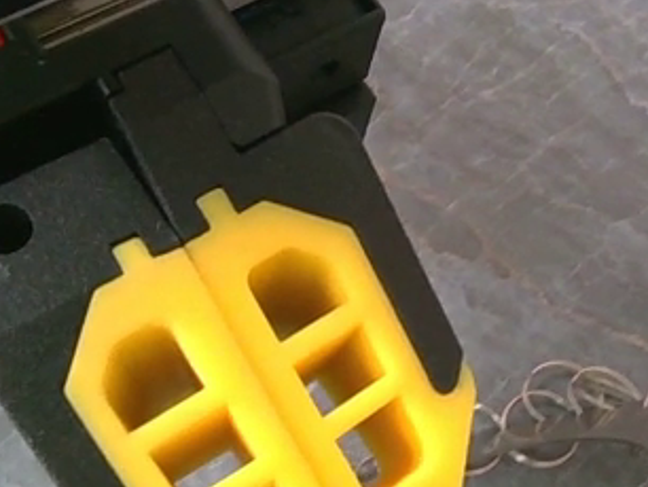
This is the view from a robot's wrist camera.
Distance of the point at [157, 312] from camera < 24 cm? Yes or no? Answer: yes
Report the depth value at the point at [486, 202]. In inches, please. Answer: 11.4 in
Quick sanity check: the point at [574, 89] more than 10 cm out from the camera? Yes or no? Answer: yes
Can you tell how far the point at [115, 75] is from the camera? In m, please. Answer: 0.104 m
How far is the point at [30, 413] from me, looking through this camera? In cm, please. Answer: 9.5 cm
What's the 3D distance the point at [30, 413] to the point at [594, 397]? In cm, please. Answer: 18.3 cm
